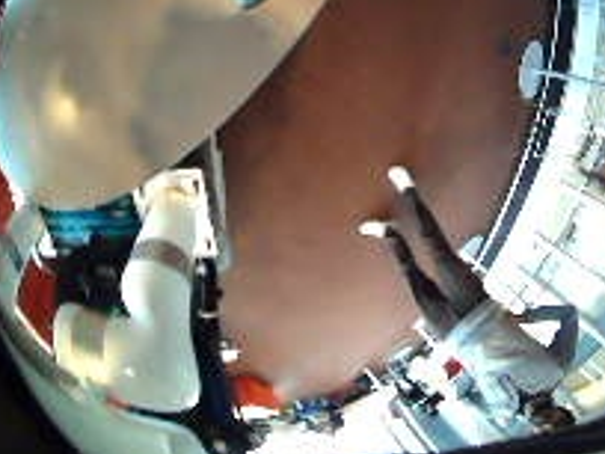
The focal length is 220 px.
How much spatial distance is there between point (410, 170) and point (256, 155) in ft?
3.247

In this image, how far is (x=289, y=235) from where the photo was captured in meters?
1.438

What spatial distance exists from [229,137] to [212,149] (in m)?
0.287

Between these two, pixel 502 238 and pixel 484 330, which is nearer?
pixel 484 330

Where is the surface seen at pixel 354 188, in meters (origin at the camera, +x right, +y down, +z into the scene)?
(0.312, -0.230, 1.328)

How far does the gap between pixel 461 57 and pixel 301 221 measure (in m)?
1.487

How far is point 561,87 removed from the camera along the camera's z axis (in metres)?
0.837

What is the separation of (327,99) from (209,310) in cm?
99.8

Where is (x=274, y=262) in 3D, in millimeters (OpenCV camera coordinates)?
(-189, 237, 1545)

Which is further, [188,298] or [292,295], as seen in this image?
[292,295]

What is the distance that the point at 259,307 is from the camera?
1.798 m

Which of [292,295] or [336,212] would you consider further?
[292,295]

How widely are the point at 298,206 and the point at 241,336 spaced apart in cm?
141.5

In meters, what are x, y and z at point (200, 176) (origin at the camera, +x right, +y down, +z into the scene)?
(-0.182, -0.078, 0.382)

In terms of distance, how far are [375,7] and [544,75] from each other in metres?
2.029

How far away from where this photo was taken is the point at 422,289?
1086 millimetres

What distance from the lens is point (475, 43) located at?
807mm

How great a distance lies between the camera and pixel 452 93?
1.026 meters

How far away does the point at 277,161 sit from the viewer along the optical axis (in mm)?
1131

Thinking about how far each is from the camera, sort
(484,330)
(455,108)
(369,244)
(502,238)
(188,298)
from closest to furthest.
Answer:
(188,298)
(484,330)
(455,108)
(369,244)
(502,238)

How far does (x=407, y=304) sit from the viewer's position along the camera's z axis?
8.333 feet

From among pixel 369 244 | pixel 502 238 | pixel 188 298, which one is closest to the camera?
pixel 188 298

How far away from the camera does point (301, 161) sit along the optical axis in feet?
3.794
